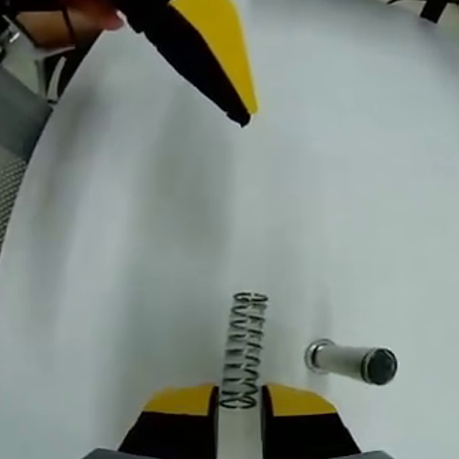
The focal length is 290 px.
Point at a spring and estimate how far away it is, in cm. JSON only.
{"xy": [250, 305], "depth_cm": 12.9}
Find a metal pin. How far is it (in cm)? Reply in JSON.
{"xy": [366, 364], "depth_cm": 6.9}
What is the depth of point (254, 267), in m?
0.137
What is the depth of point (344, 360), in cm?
8.6
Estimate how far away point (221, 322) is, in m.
0.129
